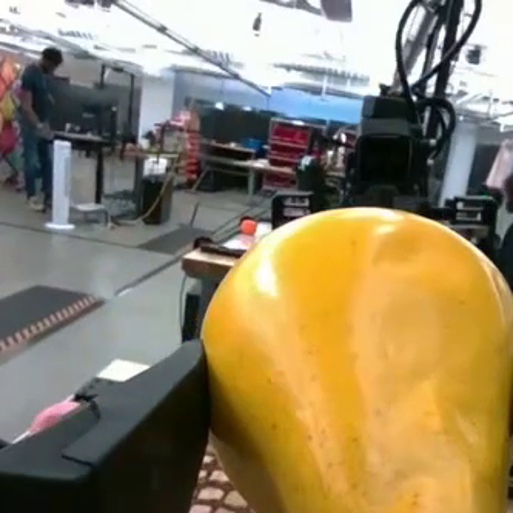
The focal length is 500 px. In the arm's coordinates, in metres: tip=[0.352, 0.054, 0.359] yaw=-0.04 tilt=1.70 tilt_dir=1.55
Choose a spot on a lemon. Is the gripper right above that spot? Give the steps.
Lemon: pixel (358, 378)
Spot straight below the gripper: (369, 368)
Gap right in the picture ≈ -0.005 m
Gap up in the picture ≈ -0.024 m
Picture right, in the arm's axes = (cos(yaw), sin(yaw)) = (cos(-0.04), sin(-0.04)) = (0.999, -0.040)
Picture up, in the arm's axes = (-sin(yaw), cos(yaw)) = (0.040, 0.999)
Move = gap right * picture right + gap up * picture up = -0.005 * (0.999, -0.040) + (-0.024) * (0.040, 0.999) = (-0.006, -0.024) m
Goal = tip + move = (0.352, 0.054) + (-0.006, -0.024) = (0.346, 0.030) m
Distance to move = sqrt((-0.006)^2 + (-0.024)^2) = 0.025 m
Lined up (within 0.02 m)? 0.025 >= 0.02, so no
